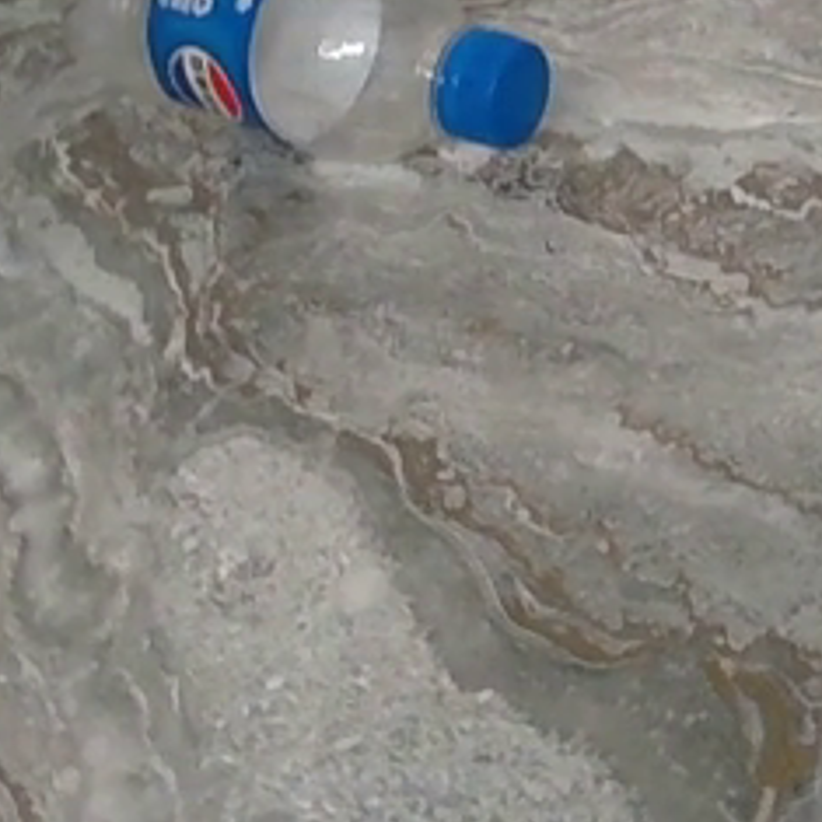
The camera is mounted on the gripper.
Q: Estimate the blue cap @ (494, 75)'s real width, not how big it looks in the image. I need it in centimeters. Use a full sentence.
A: The blue cap @ (494, 75) has a width of 3.1 cm.
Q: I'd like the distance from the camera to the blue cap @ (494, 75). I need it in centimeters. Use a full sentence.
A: The blue cap @ (494, 75) appears at a camera distance of 35.1 cm.
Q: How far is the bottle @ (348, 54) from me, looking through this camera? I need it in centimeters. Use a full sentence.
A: In this image, the depth of the bottle @ (348, 54) is roughly 36.9 cm.
